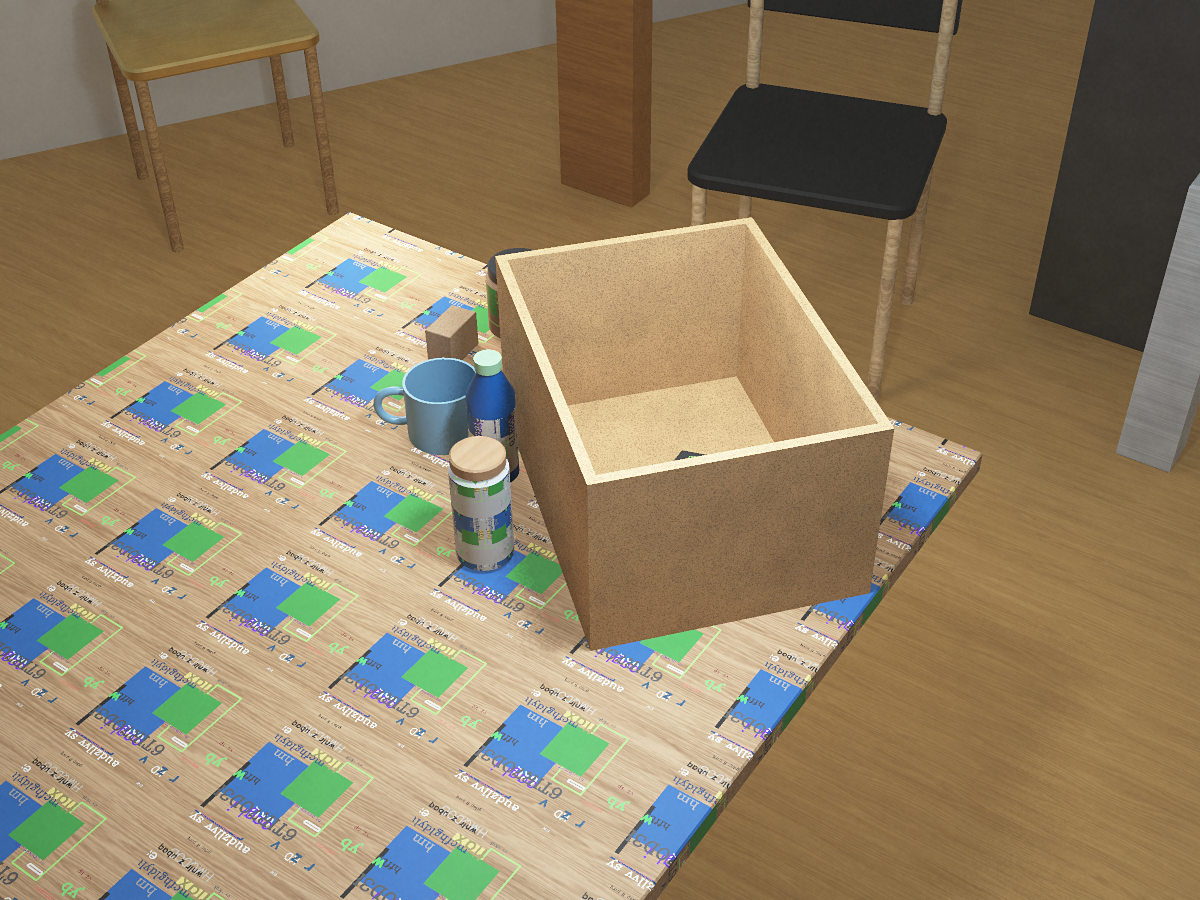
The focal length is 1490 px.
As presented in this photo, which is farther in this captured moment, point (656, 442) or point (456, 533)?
point (656, 442)

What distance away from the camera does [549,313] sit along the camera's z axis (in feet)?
5.566

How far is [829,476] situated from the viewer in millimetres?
1421

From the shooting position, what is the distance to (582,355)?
1746 mm

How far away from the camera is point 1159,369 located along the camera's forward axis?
2.732 metres

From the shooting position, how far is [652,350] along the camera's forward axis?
69.66 inches

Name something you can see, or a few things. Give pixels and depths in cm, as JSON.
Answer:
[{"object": "jar", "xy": [481, 503], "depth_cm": 150.6}, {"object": "bottle", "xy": [493, 406], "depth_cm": 160.8}]

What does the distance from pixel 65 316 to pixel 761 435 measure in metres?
2.088

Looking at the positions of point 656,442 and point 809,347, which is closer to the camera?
point 809,347

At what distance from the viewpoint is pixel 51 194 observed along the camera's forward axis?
370.2 cm

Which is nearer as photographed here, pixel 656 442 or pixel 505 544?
pixel 505 544

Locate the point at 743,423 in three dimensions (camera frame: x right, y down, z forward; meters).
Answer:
(0.170, -0.031, 1.758)

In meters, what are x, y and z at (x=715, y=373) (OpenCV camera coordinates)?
(0.141, -0.094, 1.817)

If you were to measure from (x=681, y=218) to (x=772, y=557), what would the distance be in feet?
7.270

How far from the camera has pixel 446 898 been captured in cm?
126.9

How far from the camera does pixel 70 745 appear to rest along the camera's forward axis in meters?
1.400

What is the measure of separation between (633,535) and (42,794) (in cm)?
59.1

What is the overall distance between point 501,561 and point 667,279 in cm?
39.0
